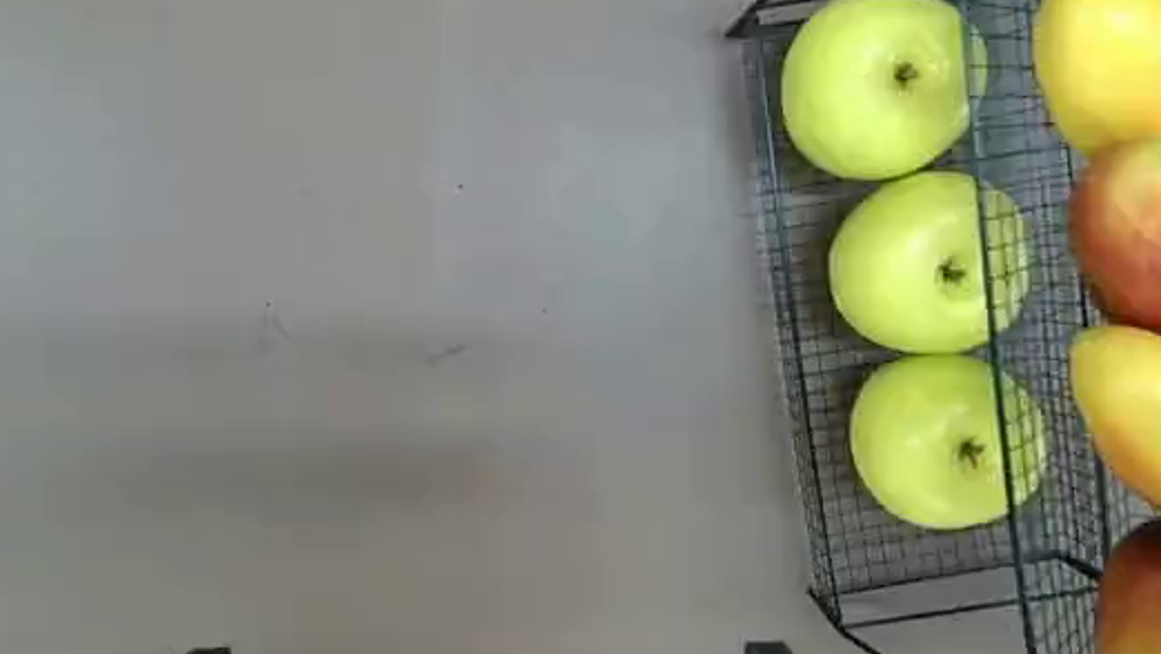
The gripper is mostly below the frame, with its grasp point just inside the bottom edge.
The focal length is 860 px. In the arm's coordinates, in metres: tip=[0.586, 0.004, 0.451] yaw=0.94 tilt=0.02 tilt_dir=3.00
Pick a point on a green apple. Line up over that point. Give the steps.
Green apple: pixel (877, 72)
Going straight down, the gripper lands at: (542, 366)
Offset right in the picture ≈ 0.186 m
Offset up in the picture ≈ 0.172 m
Picture right, in the arm's axes = (cos(yaw), sin(yaw)) = (cos(0.94), sin(0.94)) = (0.590, 0.808)
Picture up, in the arm's axes = (-sin(yaw), cos(yaw)) = (-0.808, 0.590)
Move = offset right × picture right + offset up × picture up = 0.186 × (0.590, 0.808) + 0.172 × (-0.808, 0.590) = (-0.029, 0.252) m
Goal = tip + move = (0.586, 0.004) + (-0.029, 0.252) = (0.557, 0.256) m
Length of the move = √((-0.029)² + 0.252²) = 0.254 m
Lined up before moving (within 0.02 m)? 0.254 ≥ 0.02, so no
